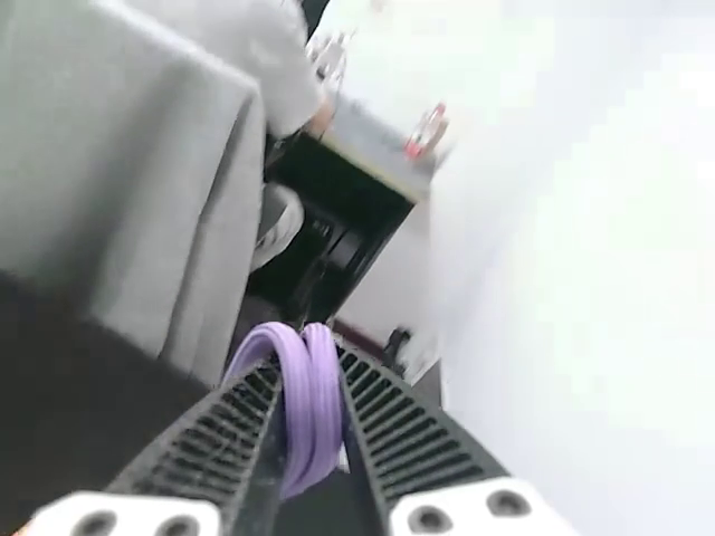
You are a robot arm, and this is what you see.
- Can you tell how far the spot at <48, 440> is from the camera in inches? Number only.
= 14.9
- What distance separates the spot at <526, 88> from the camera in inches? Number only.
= 60.4
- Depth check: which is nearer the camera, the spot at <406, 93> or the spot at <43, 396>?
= spot at <43, 396>
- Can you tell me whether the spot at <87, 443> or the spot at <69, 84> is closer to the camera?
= spot at <87, 443>
